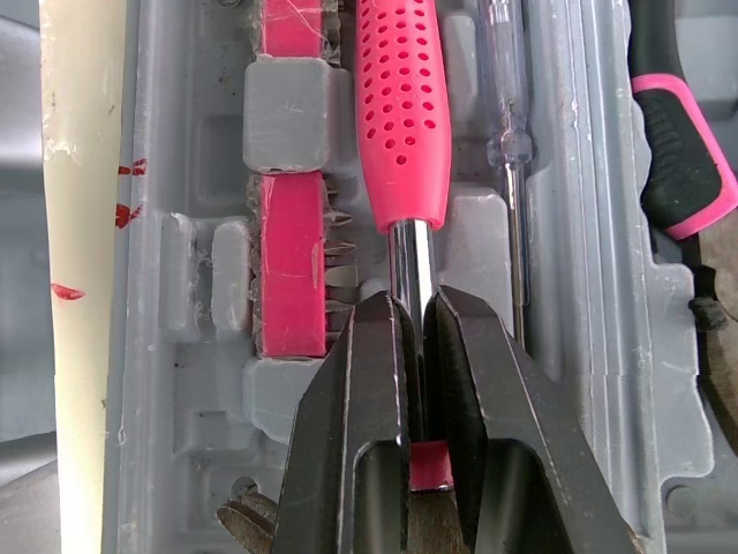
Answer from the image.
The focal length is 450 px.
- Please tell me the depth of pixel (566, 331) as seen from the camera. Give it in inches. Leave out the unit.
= 4.3
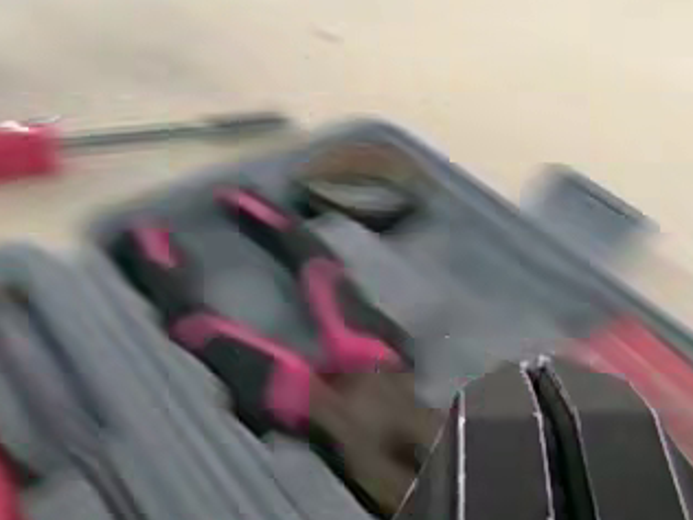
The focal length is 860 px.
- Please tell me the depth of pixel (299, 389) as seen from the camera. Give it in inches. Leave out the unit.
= 8.5
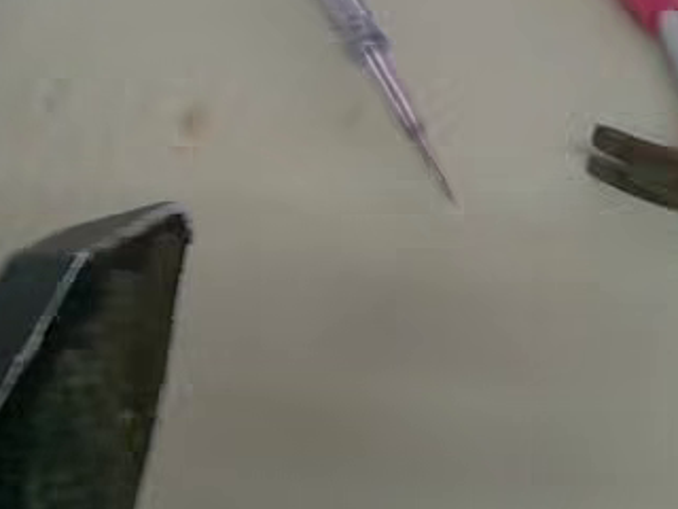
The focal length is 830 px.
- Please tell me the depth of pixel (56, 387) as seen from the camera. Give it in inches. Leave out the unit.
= 2.7
